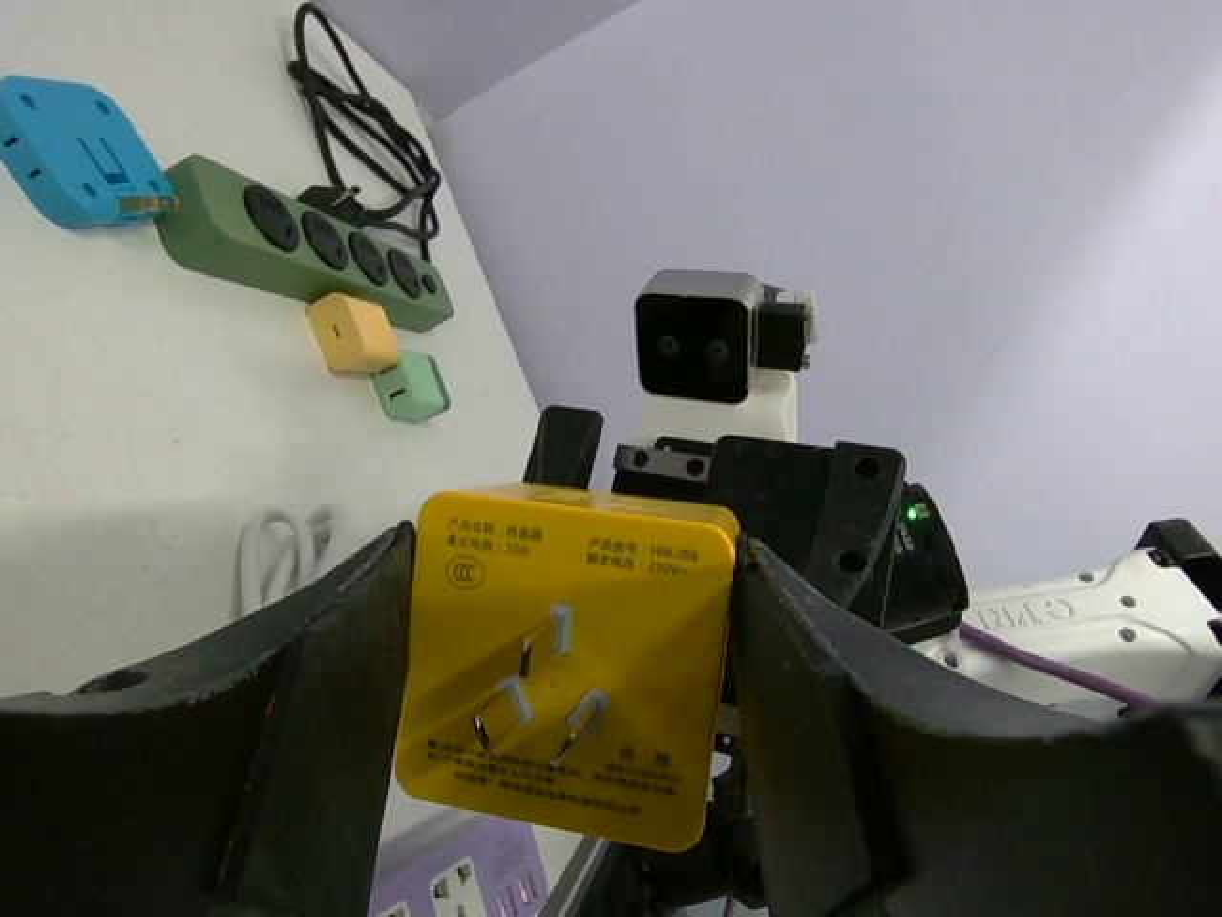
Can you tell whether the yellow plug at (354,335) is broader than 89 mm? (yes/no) No.
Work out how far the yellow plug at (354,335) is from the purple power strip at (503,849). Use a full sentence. The purple power strip at (503,849) lies at a distance from the yellow plug at (354,335) of about 285 mm.
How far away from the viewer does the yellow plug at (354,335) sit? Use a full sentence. The yellow plug at (354,335) lies at roughly 430 mm from the camera.
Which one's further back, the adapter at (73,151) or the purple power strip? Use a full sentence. Given the adapter at (73,151) and the purple power strip, the farther one from the lens is the purple power strip.
